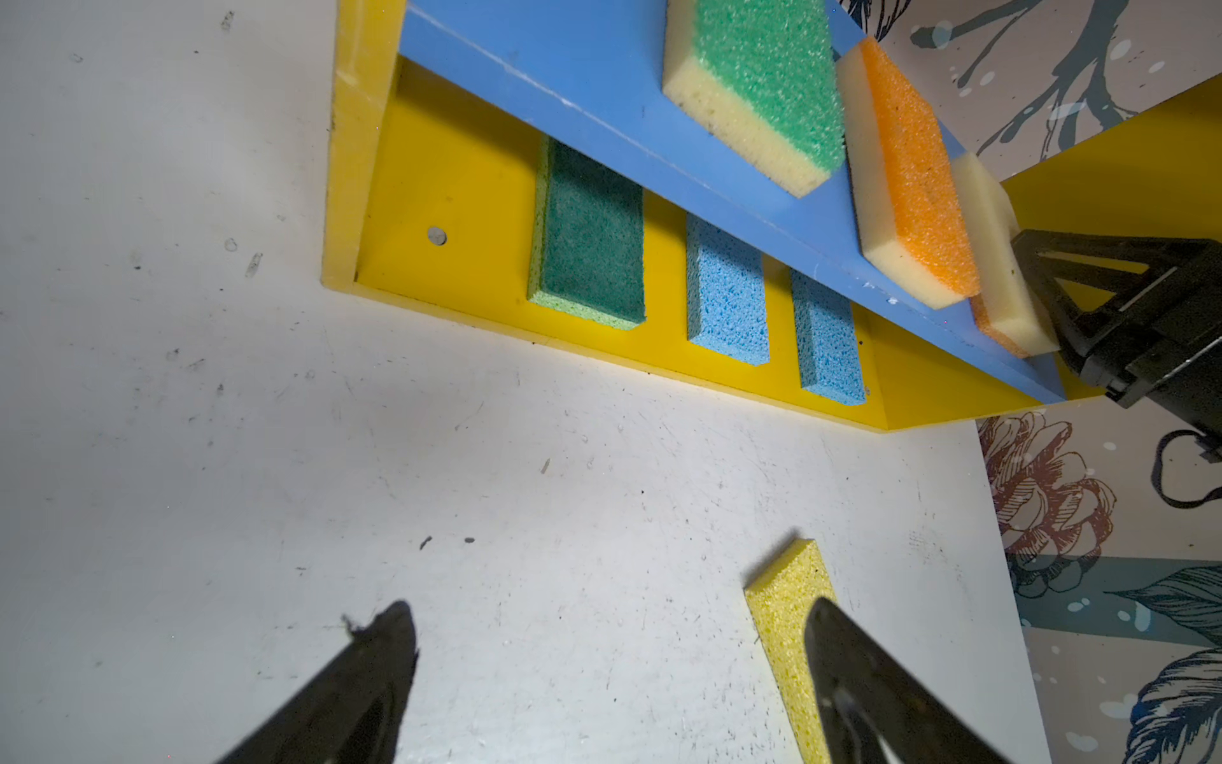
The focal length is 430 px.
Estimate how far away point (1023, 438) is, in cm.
63.4
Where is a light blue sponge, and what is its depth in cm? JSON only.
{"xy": [727, 314], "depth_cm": 32.0}
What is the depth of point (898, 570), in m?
0.411
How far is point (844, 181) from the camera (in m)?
0.200
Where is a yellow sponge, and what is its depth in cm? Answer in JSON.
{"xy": [1012, 316], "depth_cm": 24.5}
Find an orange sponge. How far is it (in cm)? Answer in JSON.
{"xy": [910, 218], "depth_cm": 17.6}
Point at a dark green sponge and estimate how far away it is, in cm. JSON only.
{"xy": [587, 266], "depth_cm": 24.9}
